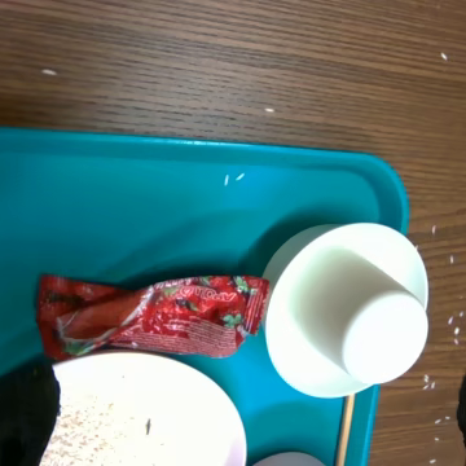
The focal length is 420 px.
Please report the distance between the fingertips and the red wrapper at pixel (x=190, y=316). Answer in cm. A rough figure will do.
17

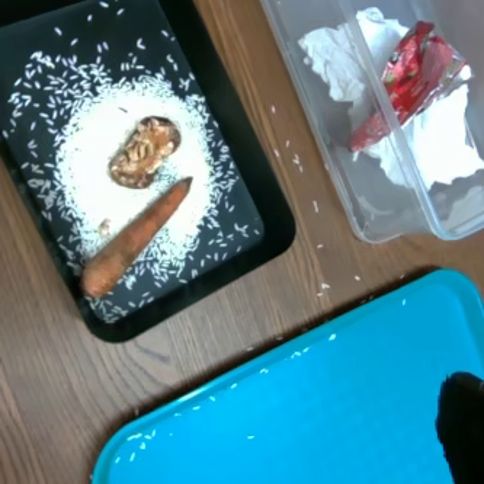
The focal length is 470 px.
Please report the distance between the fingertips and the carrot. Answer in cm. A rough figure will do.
27

